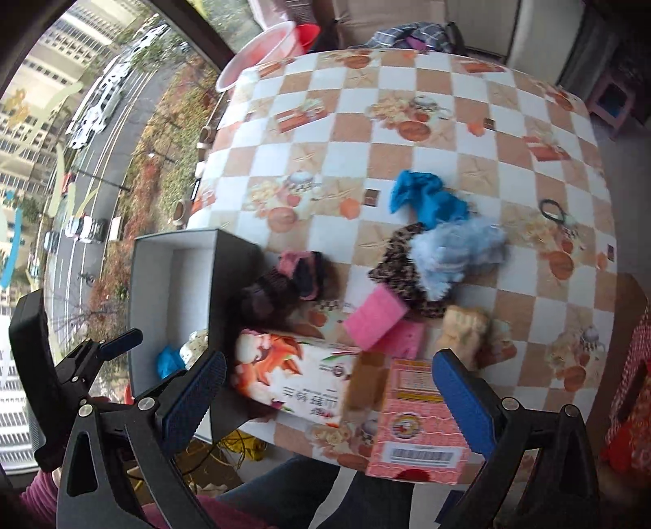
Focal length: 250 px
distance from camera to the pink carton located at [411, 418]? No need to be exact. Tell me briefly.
15 centimeters, roughly.
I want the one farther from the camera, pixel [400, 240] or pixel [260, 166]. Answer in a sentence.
Pixel [260, 166] lies farther out.
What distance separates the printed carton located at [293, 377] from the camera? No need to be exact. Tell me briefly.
Roughly 26 centimeters.
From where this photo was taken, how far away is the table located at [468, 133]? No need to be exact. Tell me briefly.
29 centimeters from the camera.
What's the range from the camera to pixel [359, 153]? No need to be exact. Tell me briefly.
Maybe 33 centimeters.
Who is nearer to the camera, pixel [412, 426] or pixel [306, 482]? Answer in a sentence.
Pretty sure it's pixel [412, 426].
